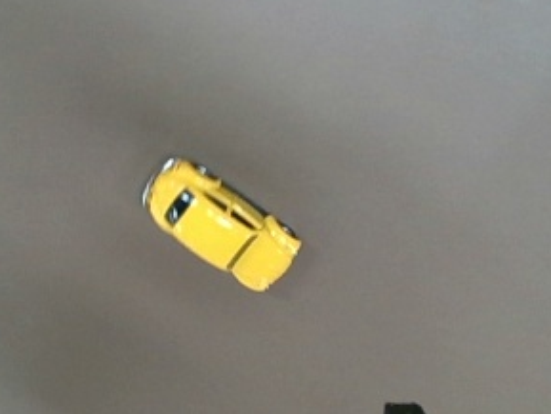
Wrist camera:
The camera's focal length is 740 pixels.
1. Is the breadth of the yellow beetle car at x=193, y=207 smaller than 0.068 metres? Yes or no?
yes
2. how long is the yellow beetle car at x=193, y=207 actually, not in the image
(Unit: m) A rough figure will do.
~0.11 metres
3. Camera-to-yellow beetle car at x=193, y=207 range, in m? A rough figure will do.
~0.47 metres
